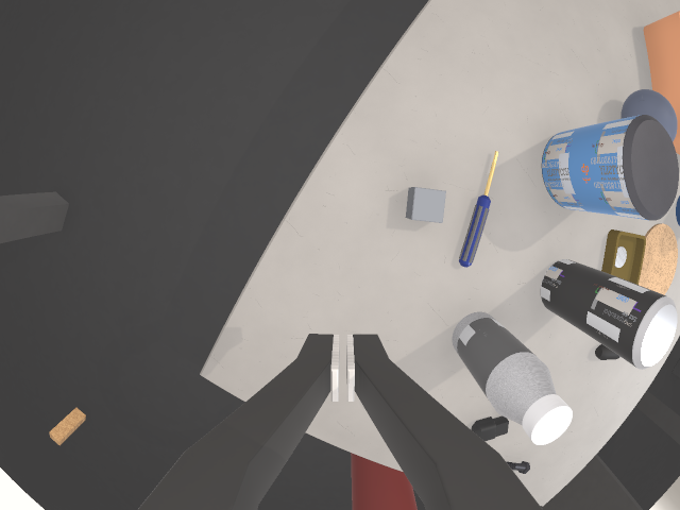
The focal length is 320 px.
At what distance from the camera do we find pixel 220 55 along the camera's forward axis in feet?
3.18

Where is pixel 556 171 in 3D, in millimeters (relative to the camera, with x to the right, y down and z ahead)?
(180, -69, 221)

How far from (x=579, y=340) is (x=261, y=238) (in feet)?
3.23

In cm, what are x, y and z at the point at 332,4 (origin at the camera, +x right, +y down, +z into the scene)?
(-2.9, -90.7, 93.1)

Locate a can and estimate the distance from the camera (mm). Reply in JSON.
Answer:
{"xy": [611, 310], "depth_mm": 168}

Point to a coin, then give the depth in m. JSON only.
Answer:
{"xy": [621, 256], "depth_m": 0.256}

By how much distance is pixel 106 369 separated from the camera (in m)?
1.22

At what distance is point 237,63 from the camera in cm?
97.7

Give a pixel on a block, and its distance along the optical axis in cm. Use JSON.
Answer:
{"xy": [425, 204], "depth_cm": 23.1}

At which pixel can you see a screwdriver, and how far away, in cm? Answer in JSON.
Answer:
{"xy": [477, 222], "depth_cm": 24.6}

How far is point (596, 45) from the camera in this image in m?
0.22

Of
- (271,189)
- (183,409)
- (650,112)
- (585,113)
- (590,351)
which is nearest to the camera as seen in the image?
(650,112)

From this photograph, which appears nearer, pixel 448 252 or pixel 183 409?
pixel 448 252

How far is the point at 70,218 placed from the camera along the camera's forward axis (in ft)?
3.56

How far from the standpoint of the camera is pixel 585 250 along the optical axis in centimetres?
26.0

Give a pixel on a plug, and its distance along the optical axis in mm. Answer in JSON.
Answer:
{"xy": [491, 427], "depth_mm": 278}

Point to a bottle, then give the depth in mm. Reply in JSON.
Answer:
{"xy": [511, 377], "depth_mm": 176}

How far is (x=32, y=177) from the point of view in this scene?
104.7 cm

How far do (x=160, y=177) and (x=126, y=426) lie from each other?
51.31 inches

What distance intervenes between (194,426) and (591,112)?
167.8cm

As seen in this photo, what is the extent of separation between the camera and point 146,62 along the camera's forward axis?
0.96 metres

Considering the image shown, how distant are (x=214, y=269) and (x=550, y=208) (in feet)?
3.57

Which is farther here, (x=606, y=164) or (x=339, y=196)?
(x=339, y=196)
